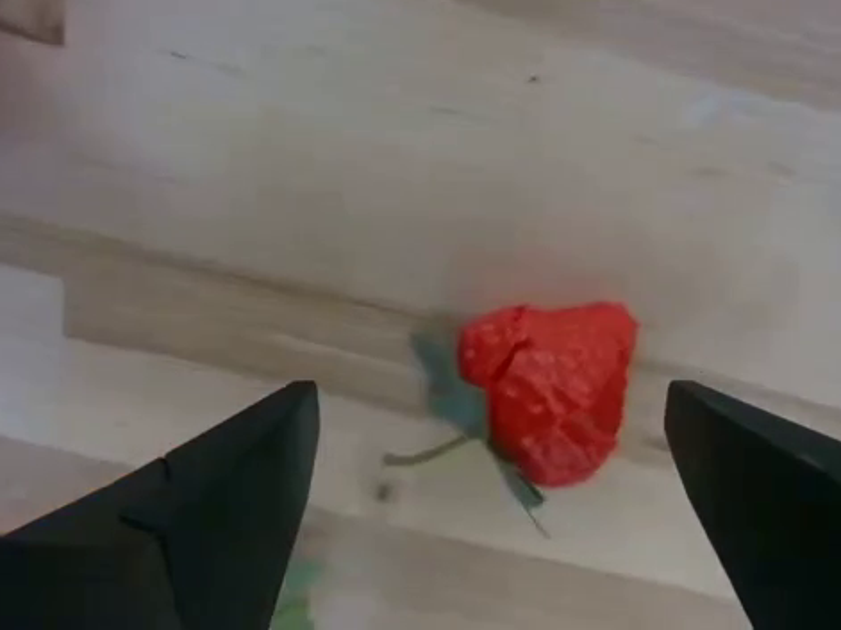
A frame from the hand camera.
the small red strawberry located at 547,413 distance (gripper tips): 8 mm.
